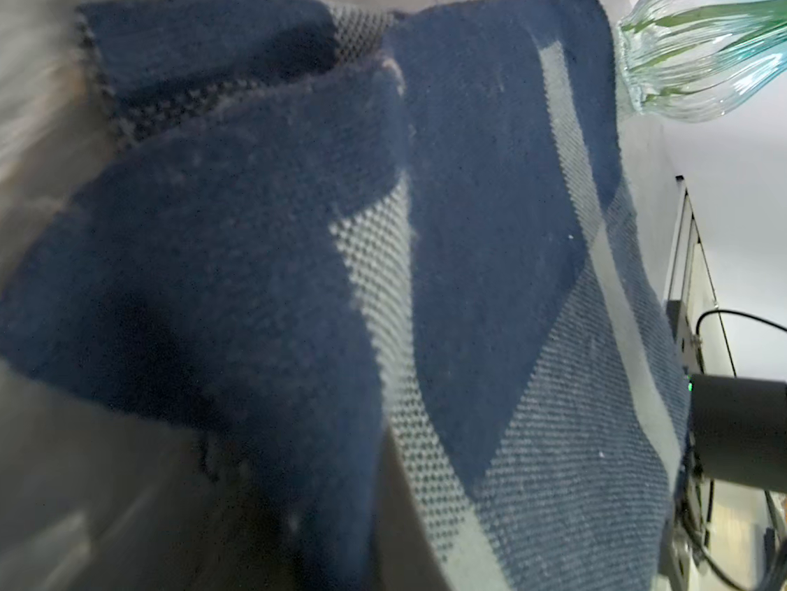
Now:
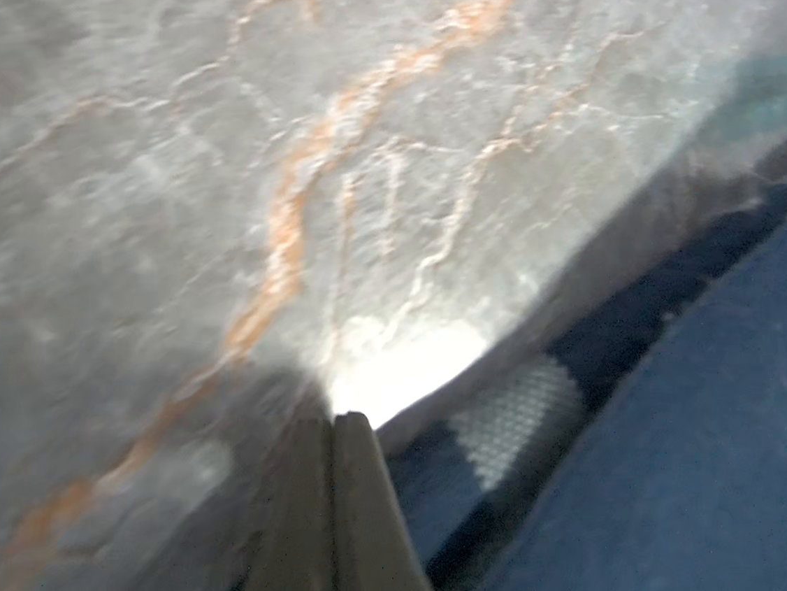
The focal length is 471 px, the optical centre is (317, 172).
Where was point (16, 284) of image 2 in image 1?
out of view
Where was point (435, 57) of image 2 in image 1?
out of view
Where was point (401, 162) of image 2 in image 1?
out of view
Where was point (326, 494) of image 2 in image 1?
on the gripper
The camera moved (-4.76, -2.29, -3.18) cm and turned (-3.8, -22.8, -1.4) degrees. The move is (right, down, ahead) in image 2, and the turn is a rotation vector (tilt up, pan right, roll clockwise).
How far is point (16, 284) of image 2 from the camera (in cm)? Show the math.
In image 1: out of view, so can't triangulate
Estimated depth ~ 8.2 cm
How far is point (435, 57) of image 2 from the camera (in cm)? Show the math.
In image 1: out of view, so can't triangulate
Estimated depth ~ 11.9 cm
